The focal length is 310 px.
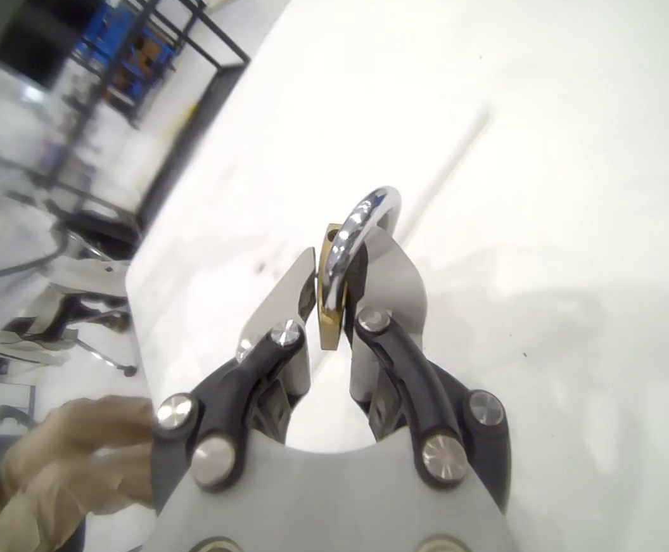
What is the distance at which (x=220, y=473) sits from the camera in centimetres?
6.0

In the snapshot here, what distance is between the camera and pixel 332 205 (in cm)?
24.9

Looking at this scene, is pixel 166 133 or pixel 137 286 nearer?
pixel 137 286

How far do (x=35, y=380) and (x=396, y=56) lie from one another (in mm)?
3681

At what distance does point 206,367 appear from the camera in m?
0.293

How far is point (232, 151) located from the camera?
405 millimetres

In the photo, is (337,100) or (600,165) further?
(337,100)

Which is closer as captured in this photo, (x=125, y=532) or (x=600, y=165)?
(x=600, y=165)

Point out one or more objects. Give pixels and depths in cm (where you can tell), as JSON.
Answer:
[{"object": "silver shackle", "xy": [365, 215]}, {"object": "brass padlock", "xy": [329, 319], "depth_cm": 11.3}]

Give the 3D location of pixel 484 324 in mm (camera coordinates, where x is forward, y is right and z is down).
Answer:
(156, 78, 25)

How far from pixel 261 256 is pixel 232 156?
0.192 m

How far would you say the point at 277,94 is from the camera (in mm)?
375

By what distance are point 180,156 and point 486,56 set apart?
1.246 m

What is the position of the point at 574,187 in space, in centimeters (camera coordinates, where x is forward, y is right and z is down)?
(14.3, 12.1, -4.4)

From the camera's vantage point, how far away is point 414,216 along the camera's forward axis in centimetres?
19.8

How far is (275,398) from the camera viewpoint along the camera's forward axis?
0.084m

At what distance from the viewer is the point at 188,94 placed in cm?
258.9

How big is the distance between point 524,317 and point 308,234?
17.0 cm
